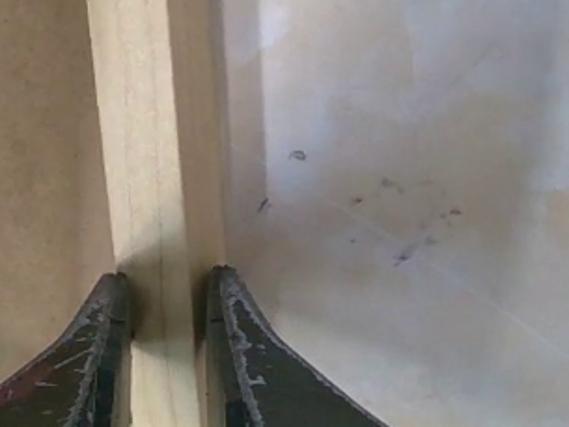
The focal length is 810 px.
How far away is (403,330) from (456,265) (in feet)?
0.05

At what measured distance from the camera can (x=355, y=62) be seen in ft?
0.43

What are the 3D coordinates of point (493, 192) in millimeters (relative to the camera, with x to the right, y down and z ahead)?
(32, -3, 131)

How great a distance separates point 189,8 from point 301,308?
0.190 ft

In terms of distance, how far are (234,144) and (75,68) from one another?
32 mm

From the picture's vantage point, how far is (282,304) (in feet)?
0.50

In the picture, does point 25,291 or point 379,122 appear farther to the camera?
point 25,291

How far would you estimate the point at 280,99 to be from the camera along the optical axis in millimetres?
138

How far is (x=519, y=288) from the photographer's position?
0.14m

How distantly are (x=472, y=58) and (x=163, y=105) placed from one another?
50 millimetres

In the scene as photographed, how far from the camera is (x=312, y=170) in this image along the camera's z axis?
140 mm

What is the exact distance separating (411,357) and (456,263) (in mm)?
20

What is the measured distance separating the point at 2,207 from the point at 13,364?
3.7 cm

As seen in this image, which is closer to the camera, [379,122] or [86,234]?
[379,122]

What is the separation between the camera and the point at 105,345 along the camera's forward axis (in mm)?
101

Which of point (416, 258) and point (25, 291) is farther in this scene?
point (25, 291)

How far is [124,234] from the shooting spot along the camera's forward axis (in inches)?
5.72

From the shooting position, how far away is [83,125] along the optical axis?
14.5 cm

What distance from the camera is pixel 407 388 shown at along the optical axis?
0.15 m

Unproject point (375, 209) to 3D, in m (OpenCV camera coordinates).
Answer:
(0.015, -0.001, 0.139)

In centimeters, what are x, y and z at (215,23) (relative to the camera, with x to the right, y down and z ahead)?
(-1.2, -3.3, 13.7)
